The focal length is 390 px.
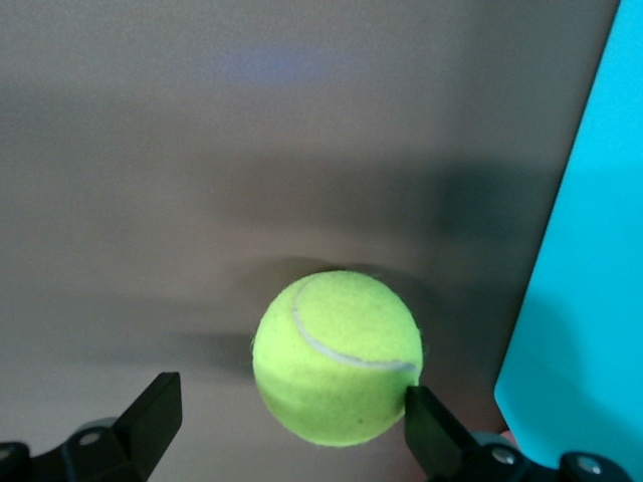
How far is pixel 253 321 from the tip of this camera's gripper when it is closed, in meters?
0.035

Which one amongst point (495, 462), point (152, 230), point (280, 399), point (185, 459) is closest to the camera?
point (495, 462)

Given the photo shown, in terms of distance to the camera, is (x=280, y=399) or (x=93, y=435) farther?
(x=280, y=399)

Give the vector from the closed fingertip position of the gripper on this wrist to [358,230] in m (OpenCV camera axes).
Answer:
(0.025, -0.065, 0.002)

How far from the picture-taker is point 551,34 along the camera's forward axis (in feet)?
0.468

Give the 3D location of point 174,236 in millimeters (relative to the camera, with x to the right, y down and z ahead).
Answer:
(-62, -3, 160)

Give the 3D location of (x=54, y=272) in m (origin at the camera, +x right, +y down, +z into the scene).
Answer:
(-0.113, 0.013, 0.161)

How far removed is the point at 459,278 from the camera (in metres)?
0.179

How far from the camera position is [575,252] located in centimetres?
15.2

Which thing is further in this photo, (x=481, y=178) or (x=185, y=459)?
(x=185, y=459)

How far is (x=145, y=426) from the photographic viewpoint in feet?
0.392

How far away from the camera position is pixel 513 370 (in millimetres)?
188

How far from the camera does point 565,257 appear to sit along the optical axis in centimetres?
15.8

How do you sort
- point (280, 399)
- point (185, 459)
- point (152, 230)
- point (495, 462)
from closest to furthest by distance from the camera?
point (495, 462) < point (280, 399) < point (152, 230) < point (185, 459)

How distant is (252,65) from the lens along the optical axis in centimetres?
13.8

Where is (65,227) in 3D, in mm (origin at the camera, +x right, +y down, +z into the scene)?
(-104, -6, 154)

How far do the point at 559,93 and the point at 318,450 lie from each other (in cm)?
20.6

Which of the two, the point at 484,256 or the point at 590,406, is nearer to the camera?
the point at 590,406

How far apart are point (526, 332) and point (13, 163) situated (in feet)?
0.739

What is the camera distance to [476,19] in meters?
0.139

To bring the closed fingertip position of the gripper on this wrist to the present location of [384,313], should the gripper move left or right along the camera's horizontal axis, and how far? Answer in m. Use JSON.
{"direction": "right", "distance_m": 0.033}

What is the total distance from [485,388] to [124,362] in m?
0.183

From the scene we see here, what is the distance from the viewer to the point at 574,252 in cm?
15.3

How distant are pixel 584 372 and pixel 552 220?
0.063 m

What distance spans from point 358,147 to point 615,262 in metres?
0.099

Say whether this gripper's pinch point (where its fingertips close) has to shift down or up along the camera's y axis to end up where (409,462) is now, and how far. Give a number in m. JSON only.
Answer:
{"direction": "down", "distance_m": 0.067}

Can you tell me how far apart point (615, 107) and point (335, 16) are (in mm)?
105
